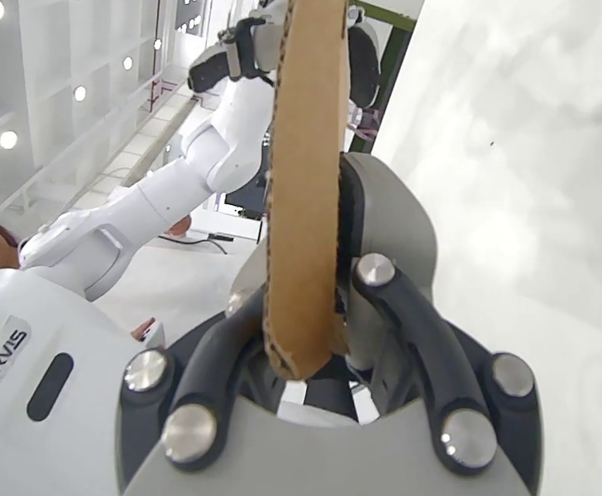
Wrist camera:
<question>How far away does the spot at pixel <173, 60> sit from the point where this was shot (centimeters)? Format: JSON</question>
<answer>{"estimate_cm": 604}</answer>
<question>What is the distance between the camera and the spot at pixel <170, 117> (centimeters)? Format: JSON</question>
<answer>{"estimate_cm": 604}</answer>
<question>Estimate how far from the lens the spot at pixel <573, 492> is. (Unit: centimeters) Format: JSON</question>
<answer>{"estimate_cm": 24}</answer>
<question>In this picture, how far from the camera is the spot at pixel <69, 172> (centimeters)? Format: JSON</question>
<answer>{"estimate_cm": 541}</answer>
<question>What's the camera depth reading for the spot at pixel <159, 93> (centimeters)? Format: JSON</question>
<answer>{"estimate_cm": 621}</answer>
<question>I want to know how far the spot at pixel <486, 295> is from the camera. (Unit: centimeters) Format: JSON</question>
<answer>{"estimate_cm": 35}</answer>
